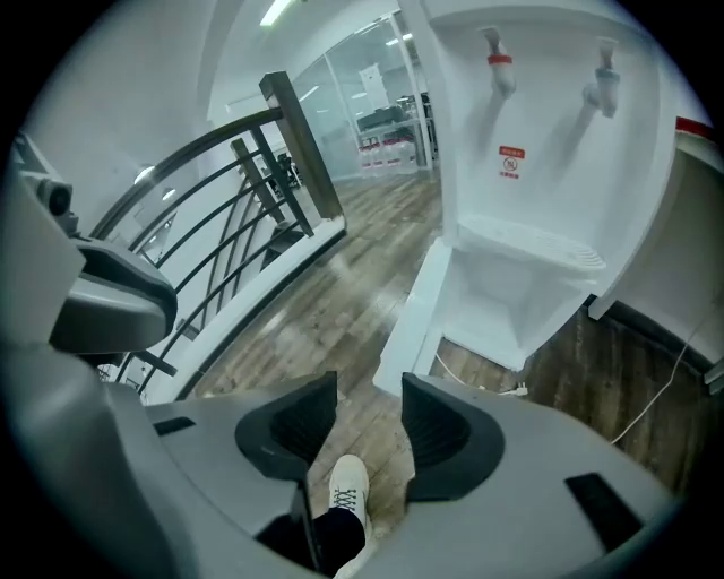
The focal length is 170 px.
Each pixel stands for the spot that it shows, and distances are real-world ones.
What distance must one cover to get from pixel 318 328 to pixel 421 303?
2.066 ft

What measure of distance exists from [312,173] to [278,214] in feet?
4.706

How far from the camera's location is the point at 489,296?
1.583ft

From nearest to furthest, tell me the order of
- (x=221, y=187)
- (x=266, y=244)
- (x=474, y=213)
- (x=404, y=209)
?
1. (x=474, y=213)
2. (x=266, y=244)
3. (x=404, y=209)
4. (x=221, y=187)

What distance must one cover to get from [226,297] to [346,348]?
7.532ft

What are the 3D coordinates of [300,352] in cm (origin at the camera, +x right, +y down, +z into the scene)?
(-28.4, 26.2, 71.0)

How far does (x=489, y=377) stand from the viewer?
0.431m

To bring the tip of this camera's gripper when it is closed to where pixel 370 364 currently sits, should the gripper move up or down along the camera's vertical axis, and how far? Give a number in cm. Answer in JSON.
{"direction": "down", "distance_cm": 20.5}

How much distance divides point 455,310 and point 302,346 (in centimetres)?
64.4

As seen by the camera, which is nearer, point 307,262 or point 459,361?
point 459,361

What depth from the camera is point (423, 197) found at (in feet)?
4.689

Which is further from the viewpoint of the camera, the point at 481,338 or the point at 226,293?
the point at 226,293

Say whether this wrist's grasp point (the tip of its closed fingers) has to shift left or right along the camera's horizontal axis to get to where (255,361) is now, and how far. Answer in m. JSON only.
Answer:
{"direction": "left", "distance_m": 0.547}

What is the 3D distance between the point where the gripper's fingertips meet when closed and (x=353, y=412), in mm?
515

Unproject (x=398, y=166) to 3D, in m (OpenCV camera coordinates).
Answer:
(0.510, -1.880, 2.165)

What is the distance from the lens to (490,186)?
7.42 inches

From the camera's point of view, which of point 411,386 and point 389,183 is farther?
point 389,183

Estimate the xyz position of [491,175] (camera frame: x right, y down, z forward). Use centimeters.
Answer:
(17.8, -16.5, 17.8)

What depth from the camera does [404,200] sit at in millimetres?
1477

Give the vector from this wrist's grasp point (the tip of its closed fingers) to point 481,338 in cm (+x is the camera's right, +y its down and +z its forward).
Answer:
(38.2, 9.2, 36.9)

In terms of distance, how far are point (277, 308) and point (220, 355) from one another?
50.0 cm

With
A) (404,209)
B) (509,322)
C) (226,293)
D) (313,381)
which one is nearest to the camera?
(313,381)

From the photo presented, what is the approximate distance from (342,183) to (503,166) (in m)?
3.362

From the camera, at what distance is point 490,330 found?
18.37 inches

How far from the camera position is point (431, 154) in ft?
6.586

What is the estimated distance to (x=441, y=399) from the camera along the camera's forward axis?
0.070 m

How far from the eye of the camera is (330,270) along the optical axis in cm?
104.3
